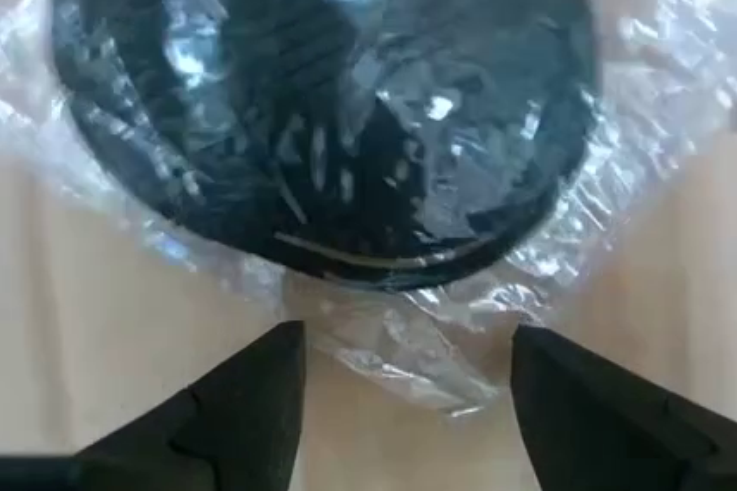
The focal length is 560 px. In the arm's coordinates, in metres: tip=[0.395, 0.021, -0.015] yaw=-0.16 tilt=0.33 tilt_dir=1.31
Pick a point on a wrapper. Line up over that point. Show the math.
Wrapper: pixel (408, 340)
Spot straight below the gripper: (408, 342)
Gap right in the picture ≈ -0.001 m
Gap up in the picture ≈ 0.002 m
Picture right, in the arm's axes = (cos(yaw), sin(yaw)) = (cos(-0.16), sin(-0.16)) = (0.987, -0.159)
Picture up, in the arm's axes = (-sin(yaw), cos(yaw)) = (0.159, 0.987)
Move = gap right · picture right + gap up · picture up = -0.001 · (0.987, -0.159) + 0.002 · (0.159, 0.987) = (-0.001, 0.002) m
New position = tip + move = (0.395, 0.021) + (-0.001, 0.002) = (0.394, 0.023) m
Distance to move = √((-0.001)² + 0.002²) = 0.002 m
Already lined up (within 0.02 m)? 0.002 < 0.02, so yes
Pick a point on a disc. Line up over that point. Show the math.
Disc: pixel (322, 90)
Spot straight below the gripper: (408, 342)
Gap right in the picture ≈ -0.016 m
Gap up in the picture ≈ 0.045 m
Picture right, in the arm's axes = (cos(yaw), sin(yaw)) = (cos(-0.16), sin(-0.16)) = (0.987, -0.159)
Picture up, in the arm's axes = (-sin(yaw), cos(yaw)) = (0.159, 0.987)
Move = gap right · picture right + gap up · picture up = -0.016 · (0.987, -0.159) + 0.045 · (0.159, 0.987) = (-0.009, 0.047) m
New position = tip + move = (0.395, 0.021) + (-0.009, 0.047) = (0.386, 0.068) m
Distance to move = √((-0.009)² + 0.047²) = 0.048 m
Already lined up (within 0.02 m)? 0.048 ≥ 0.02, so no
